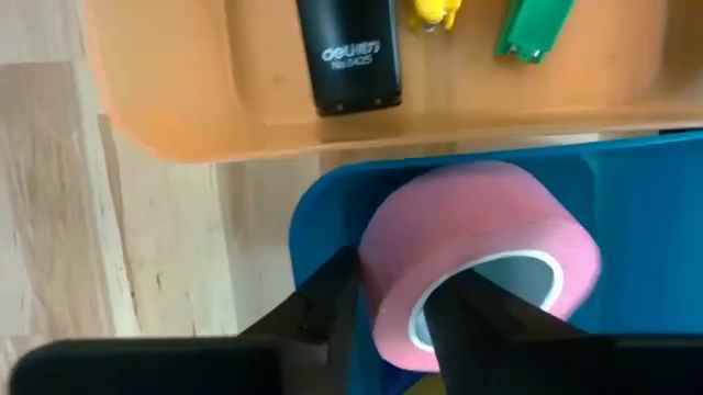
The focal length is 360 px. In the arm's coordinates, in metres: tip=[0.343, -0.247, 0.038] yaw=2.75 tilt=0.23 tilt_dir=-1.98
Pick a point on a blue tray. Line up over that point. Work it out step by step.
Blue tray: at (637, 209)
Going straight down, the gripper lands at: (391, 258)
Offset right in the image ~ 0.103 m
Offset up in the image ~ 0.010 m
Image right, in the arm's axes = (cos(yaw), sin(yaw)) = (cos(2.75), sin(2.75)) = (-0.924, 0.382)
Image up, in the arm's axes = (-sin(yaw), cos(yaw)) = (-0.382, -0.924)
Move = offset right * image right + offset up * image up = 0.103 * (-0.924, 0.382) + 0.010 * (-0.382, -0.924) = (-0.099, 0.030) m
Target = tip + move = (0.343, -0.247) + (-0.099, 0.030) = (0.244, -0.217) m
Length of the move = sqrt((-0.099)**2 + 0.030**2) = 0.103 m
Lined up before moving (within 0.02 m)? 0.103 >= 0.02, so no
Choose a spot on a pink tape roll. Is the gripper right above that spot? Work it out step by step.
Pink tape roll: at (483, 241)
Going straight down, the gripper lands at: (391, 258)
Offset right in the image ~ 0.018 m
Offset up in the image ~ 0.013 m
Image right, in the arm's axes = (cos(yaw), sin(yaw)) = (cos(2.75), sin(2.75)) = (-0.924, 0.382)
Image up, in the arm's axes = (-sin(yaw), cos(yaw)) = (-0.382, -0.924)
Move = offset right * image right + offset up * image up = 0.018 * (-0.924, 0.382) + 0.013 * (-0.382, -0.924) = (-0.022, -0.005) m
Target = tip + move = (0.343, -0.247) + (-0.022, -0.005) = (0.321, -0.252) m
Length of the move = sqrt((-0.022)**2 + (-0.005)**2) = 0.023 m
Lined up (within 0.02 m)? 0.023 >= 0.02, so no
